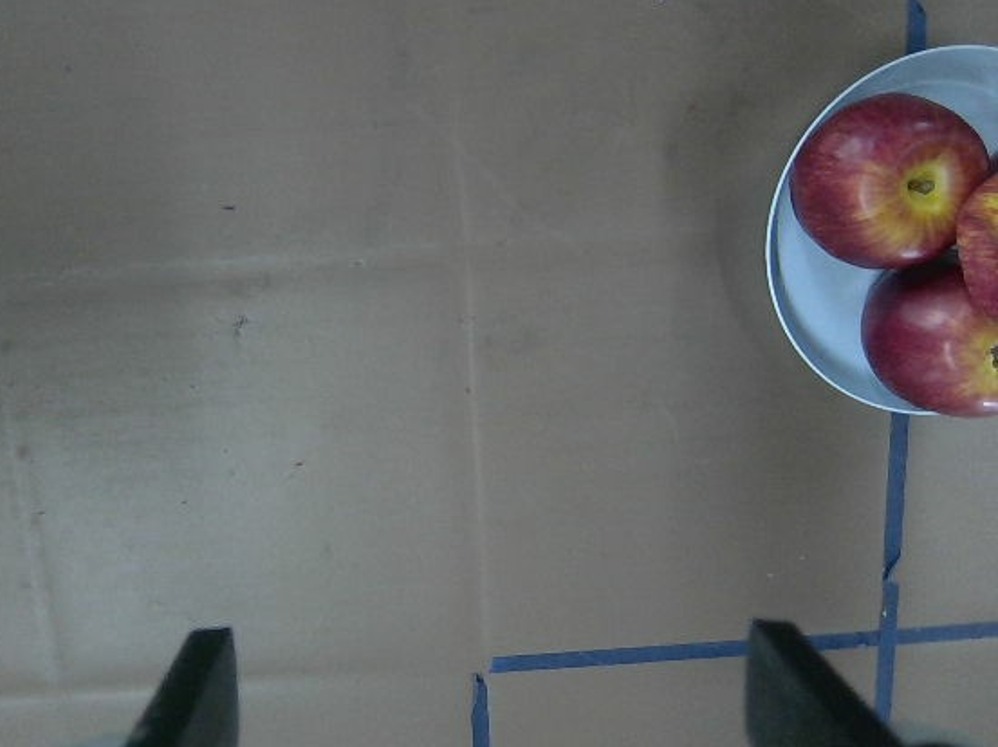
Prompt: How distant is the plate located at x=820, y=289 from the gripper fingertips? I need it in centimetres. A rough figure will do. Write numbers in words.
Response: Thirty-five centimetres.

